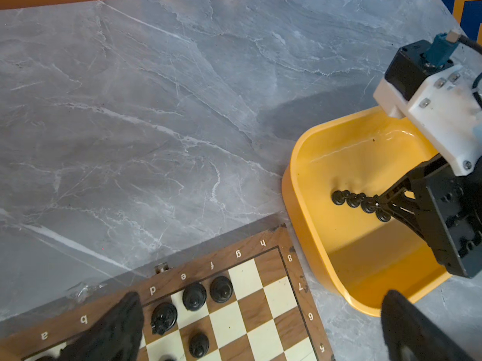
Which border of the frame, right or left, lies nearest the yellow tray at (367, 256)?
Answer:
right
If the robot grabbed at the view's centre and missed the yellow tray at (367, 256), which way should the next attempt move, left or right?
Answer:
right
